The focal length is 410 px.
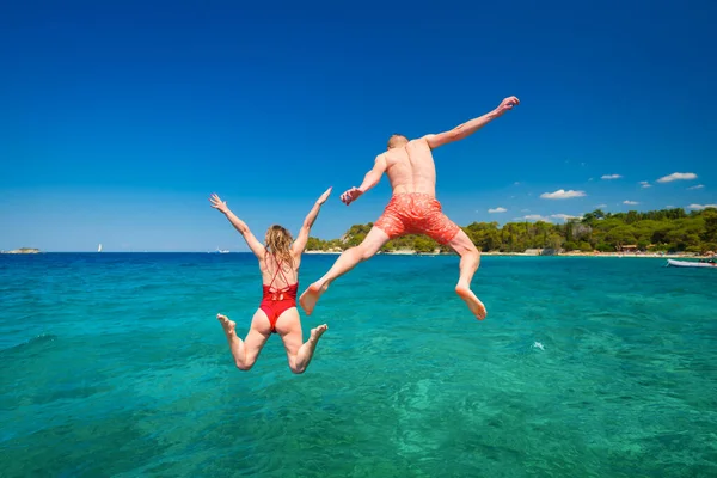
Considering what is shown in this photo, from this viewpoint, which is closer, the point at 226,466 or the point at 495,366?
the point at 226,466

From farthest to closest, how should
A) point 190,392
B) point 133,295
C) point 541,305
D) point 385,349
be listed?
point 133,295, point 541,305, point 385,349, point 190,392

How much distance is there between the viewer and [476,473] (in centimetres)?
618

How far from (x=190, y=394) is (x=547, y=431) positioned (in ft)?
25.5

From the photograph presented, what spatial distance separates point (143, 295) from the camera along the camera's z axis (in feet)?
97.1

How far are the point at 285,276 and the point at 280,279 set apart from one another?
72mm

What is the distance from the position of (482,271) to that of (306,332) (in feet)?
163

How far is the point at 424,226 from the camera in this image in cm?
517

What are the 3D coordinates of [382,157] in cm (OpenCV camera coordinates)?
(32, -106, 529)

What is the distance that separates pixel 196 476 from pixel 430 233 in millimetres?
5056

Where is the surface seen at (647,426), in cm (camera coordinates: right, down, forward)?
(546, 354, 775)

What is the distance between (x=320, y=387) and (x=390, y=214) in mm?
6525

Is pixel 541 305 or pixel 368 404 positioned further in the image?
pixel 541 305

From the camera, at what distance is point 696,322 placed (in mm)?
18469

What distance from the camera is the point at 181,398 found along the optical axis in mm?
9484

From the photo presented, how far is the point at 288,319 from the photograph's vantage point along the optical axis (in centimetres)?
537

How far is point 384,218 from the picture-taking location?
5145mm

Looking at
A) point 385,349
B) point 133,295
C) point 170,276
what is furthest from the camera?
point 170,276

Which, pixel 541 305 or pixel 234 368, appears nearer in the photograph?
pixel 234 368

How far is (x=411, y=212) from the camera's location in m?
5.09

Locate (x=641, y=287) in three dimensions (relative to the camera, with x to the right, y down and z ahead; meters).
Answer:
(23.58, 4.04, 34.16)

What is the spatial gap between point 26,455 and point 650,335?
19122 mm

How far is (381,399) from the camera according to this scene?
30.4 ft
